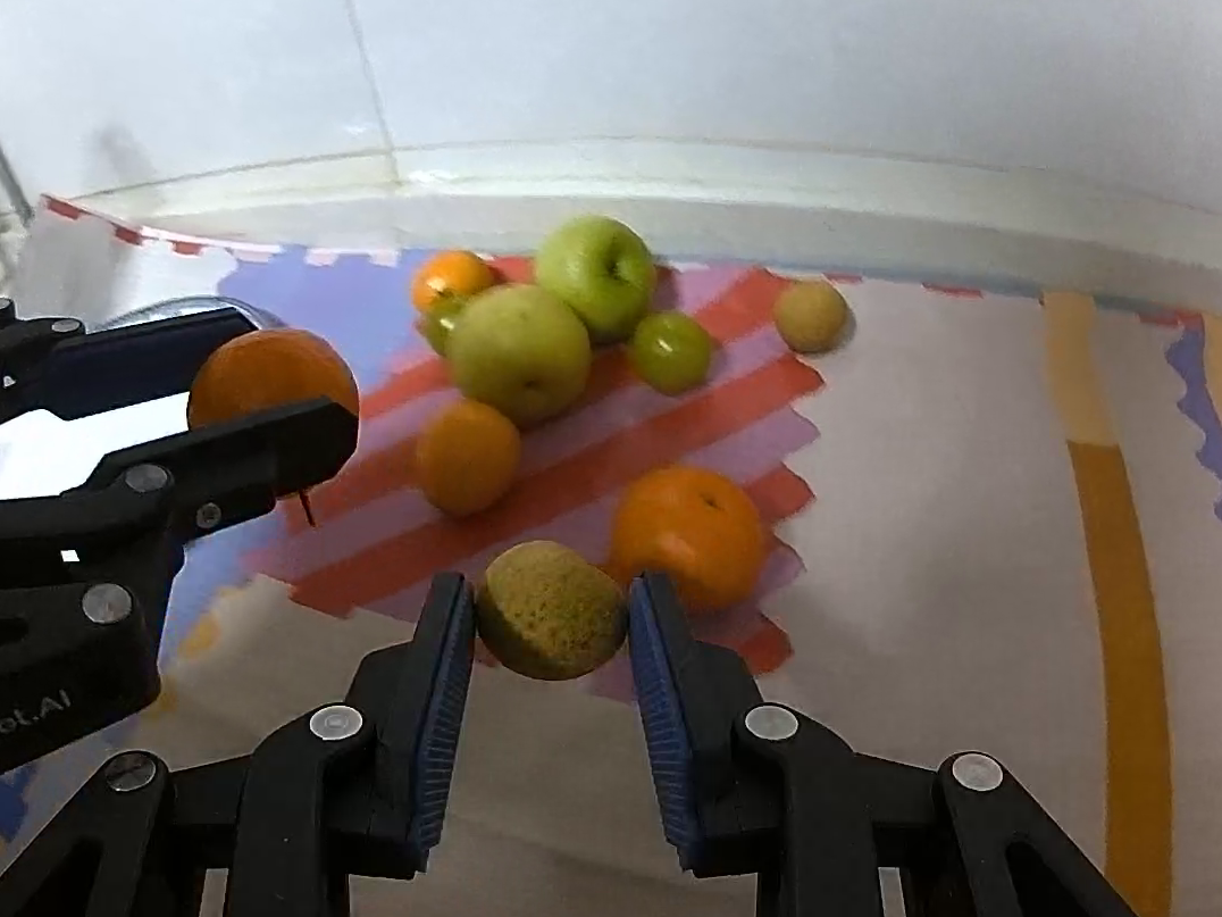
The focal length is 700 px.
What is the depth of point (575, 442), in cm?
24.8
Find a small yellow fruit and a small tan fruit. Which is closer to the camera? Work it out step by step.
Small yellow fruit: at (809, 315), depth: about 25.0 cm
Small tan fruit: at (550, 613), depth: about 11.4 cm
Compare the depths: 11.4 < 25.0
Closer: small tan fruit
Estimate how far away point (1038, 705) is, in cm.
14.3
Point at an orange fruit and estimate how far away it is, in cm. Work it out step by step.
Position in the image: (695, 525)
Endpoints: (617, 508), (761, 565)
Apparent size = sqrt((761 - 617)^2 + (565 - 508)^2) = 155 px
Actual size: about 4.2 cm
Distance from the camera = focal length * actual size / apparent size = 700 * 4.2 / 155 = 19.0 cm
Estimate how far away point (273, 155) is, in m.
0.364
